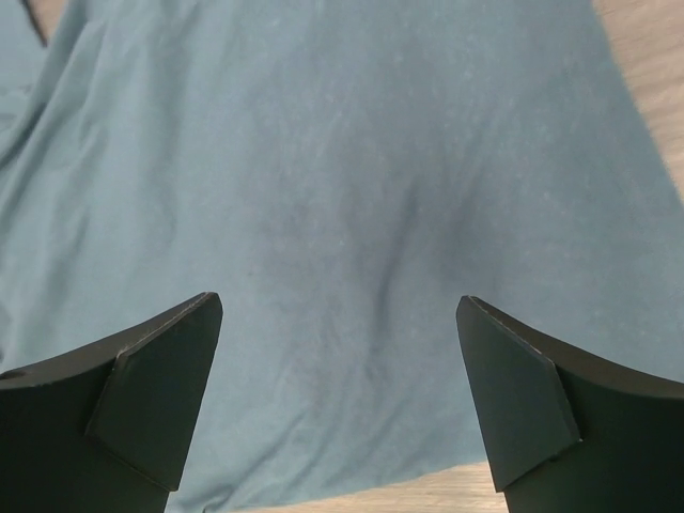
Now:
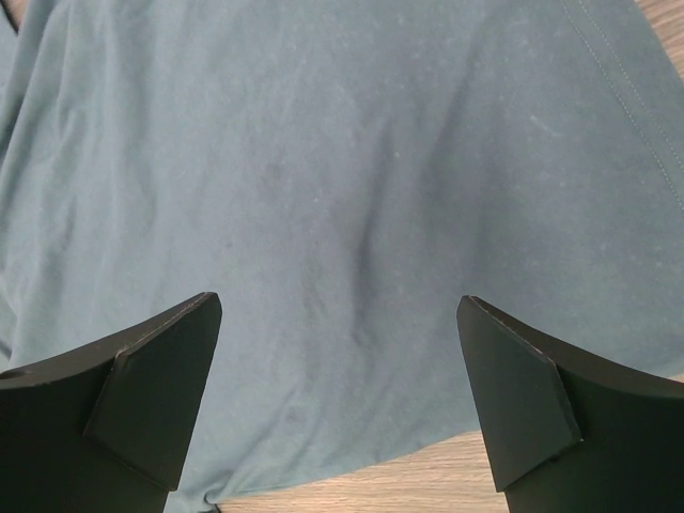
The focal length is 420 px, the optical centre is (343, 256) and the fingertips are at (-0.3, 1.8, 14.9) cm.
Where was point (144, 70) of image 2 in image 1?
[176, 97]
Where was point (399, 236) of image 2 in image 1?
[416, 285]
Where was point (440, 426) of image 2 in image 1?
[441, 458]
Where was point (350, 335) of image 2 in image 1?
[362, 368]
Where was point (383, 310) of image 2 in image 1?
[396, 349]
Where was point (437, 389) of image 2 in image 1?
[441, 424]
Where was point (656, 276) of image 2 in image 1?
[640, 342]
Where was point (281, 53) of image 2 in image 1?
[318, 103]
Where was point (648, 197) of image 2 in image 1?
[638, 276]
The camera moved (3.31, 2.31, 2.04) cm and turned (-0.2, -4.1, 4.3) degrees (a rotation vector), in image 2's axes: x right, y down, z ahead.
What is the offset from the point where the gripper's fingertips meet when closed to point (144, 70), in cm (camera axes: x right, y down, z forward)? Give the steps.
Match in image 1: (176, 97)
Lens distortion: small
Corrected for the turn = (176, 97) rotated by (0.2, 4.1, -4.3) degrees = (199, 111)
Parallax in x = 199 - 144 = 55 px
Pixels from centre = 199 - 343 = -144 px
Depth = (focal length * move right - pixels from centre * move ahead) / parallax = (420 * 3.31 - (-144) * 2.04) / 55 = (1390.2 - (-293.76)) / 55 = 1683.96 / 55 = 30.6 cm
Right of the camera ~ -14.6 cm
Down from the camera ~ -13.7 cm
From the fingertips = (right, down, depth) - fingertips = (-14.6, -13.7, 30.6) - (-0.3, 1.8, 14.9) = (-14.3, -15.5, 15.7) cm
Would closing now pinch that exact spot? no
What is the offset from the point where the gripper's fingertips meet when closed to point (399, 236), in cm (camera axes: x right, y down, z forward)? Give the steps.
Match in image 1: (416, 285)
Lens distortion: small
Corrected for the turn = (416, 285) rotated by (0.2, 4.1, -4.3) degrees = (449, 277)
Parallax in x = 449 - 399 = 50 px
Pixels from centre = 449 - 343 = 106 px
Depth = (focal length * move right - pixels from centre * move ahead) / parallax = (420 * 3.31 - 106 * 2.04) / 50 = (1390.2 - 216.24) / 50 = 1173.96 / 50 = 23.5 cm
Right of the camera = (x - centre x) * depth / focal length = (399 - 343) * 23.5 / 420 = 3.1 cm
Down from the camera = (y - centre y) * depth / focal length = (236 - 256) * 23.5 / 420 = -1.1 cm
From the fingertips = (right, down, depth) - fingertips = (3.1, -1.1, 23.5) - (-0.3, 1.8, 14.9) = (3.4, -2.9, 8.6) cm
Would closing now pinch that exact spot? no
